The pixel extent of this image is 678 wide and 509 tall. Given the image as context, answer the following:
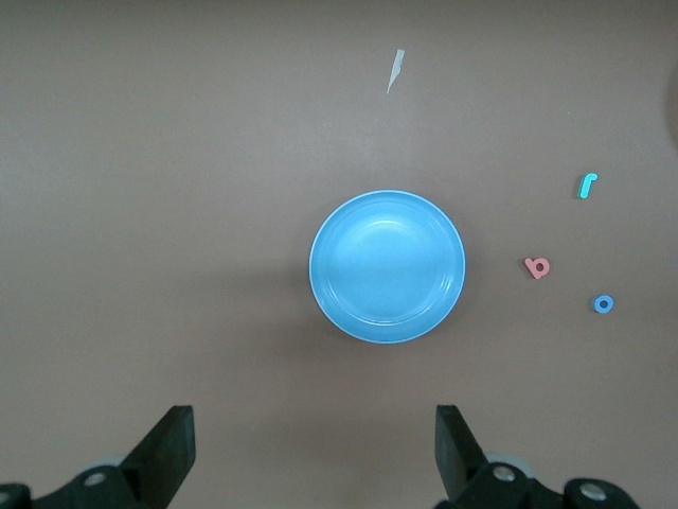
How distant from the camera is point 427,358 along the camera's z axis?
566 millimetres

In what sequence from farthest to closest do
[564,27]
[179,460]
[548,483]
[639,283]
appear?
[548,483], [639,283], [564,27], [179,460]

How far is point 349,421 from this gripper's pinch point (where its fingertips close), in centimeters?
44.9

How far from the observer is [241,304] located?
55.6 cm

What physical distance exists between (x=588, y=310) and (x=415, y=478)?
0.341m

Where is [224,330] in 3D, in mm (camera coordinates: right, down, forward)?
(-162, 97, 561)

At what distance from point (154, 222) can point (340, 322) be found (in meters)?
0.279

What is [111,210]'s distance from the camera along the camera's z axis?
0.537m

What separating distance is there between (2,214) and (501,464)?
26.13 inches

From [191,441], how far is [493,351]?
1.624ft

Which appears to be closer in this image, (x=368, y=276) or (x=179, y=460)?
(x=179, y=460)

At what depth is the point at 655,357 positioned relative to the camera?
22.19 inches

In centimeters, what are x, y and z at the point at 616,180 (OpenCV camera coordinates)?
(35.5, -10.1, 52.8)

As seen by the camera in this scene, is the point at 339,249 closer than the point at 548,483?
Yes

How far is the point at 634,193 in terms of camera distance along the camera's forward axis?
530 mm

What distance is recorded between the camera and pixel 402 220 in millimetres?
530

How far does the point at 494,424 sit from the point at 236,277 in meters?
0.416

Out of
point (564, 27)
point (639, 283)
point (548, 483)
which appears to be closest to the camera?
point (564, 27)

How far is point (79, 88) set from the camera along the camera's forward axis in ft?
1.687

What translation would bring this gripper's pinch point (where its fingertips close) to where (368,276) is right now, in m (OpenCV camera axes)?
(0.044, -0.040, 0.378)

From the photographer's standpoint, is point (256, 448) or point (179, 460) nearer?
point (179, 460)

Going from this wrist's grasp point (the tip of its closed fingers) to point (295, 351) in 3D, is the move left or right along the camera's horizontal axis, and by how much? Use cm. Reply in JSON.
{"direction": "left", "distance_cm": 5.5}

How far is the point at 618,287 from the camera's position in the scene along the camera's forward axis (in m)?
0.549

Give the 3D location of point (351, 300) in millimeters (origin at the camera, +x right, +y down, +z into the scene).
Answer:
(12, 55, 545)

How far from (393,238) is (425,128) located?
5.66 inches

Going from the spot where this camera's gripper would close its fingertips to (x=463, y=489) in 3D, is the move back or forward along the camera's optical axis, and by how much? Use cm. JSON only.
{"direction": "back", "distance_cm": 5.4}

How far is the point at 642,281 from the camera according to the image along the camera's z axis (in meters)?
0.547
